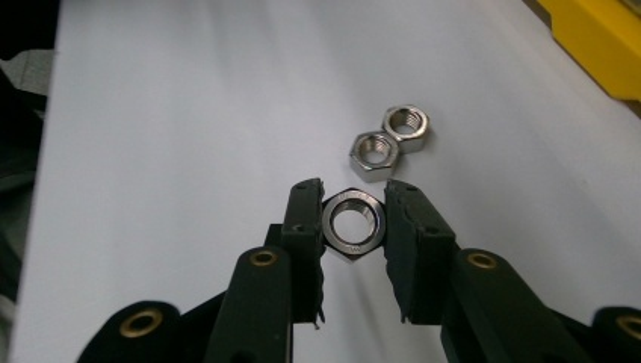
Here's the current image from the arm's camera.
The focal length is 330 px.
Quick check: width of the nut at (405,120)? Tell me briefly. Just about 0.8 in.
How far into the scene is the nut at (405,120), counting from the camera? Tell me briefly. 6.2 in, roughly.
